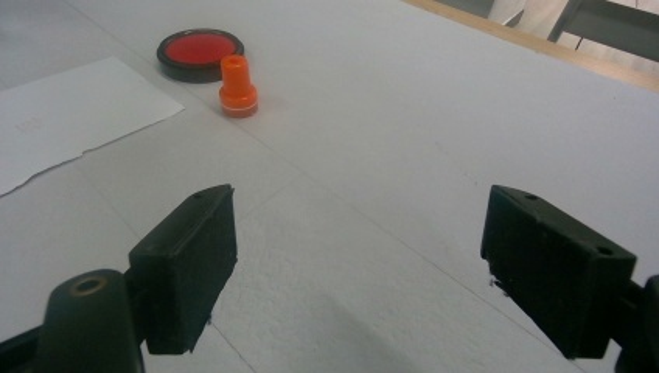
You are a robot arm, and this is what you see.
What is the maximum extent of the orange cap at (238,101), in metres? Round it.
Approximately 0.04 m

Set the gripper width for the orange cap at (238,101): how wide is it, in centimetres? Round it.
Approximately 2 cm

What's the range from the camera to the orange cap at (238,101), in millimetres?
Approximately 230 mm

